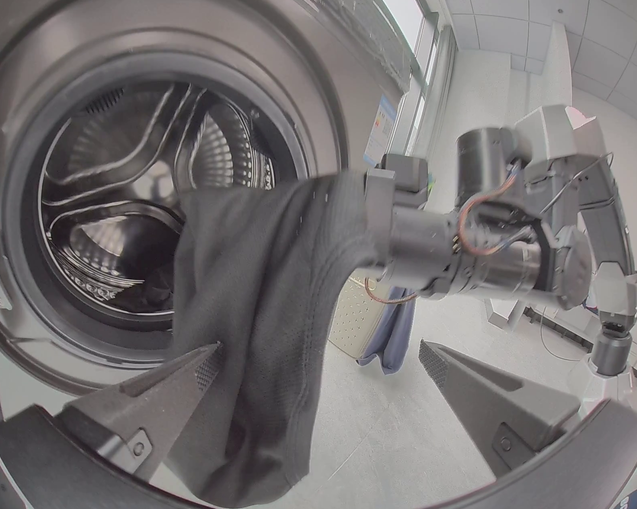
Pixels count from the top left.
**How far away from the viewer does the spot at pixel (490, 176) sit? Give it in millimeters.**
Estimated at 112 millimeters.

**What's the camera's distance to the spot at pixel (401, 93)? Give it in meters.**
0.286 meters.

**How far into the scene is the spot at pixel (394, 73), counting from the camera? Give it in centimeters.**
Looks like 24.0 centimeters.

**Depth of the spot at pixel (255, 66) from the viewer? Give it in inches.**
About 5.6 inches.

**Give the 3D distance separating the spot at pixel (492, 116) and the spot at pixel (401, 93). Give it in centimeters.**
~235.3 centimeters

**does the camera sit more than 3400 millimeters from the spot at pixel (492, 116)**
no

